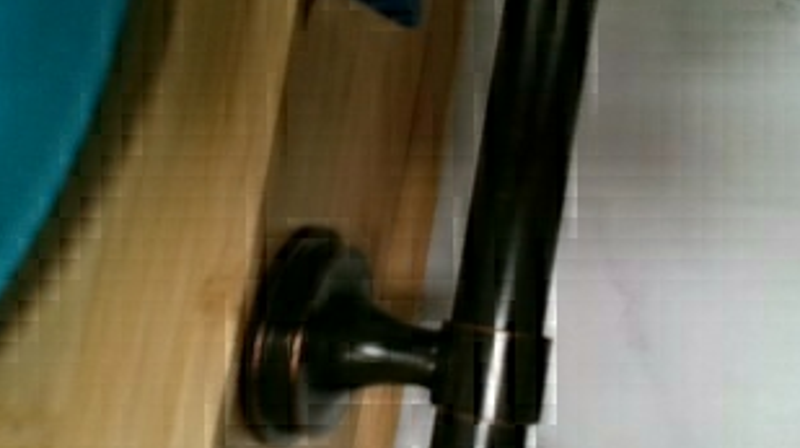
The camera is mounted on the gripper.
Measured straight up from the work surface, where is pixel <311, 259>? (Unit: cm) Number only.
10.4
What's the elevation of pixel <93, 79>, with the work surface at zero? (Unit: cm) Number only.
15.3
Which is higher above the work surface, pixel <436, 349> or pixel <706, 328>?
pixel <436, 349>
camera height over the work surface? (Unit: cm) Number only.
26.0
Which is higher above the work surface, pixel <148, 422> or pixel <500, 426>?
pixel <148, 422>
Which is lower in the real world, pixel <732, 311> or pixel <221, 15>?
pixel <732, 311>
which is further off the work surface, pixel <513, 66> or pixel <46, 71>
pixel <46, 71>
